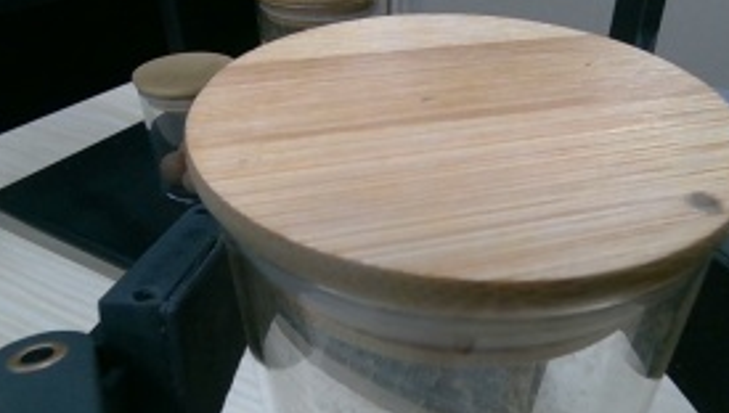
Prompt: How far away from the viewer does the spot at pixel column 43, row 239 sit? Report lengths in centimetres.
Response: 39.1 cm

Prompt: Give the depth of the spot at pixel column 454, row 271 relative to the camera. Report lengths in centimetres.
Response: 4.2 cm

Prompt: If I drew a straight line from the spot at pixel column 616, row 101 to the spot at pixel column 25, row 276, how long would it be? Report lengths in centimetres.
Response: 38.5 cm

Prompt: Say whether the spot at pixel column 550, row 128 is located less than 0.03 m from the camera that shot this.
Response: no

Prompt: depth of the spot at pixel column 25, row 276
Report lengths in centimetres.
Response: 36.1 cm

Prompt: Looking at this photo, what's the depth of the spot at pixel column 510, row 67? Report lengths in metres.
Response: 0.067 m

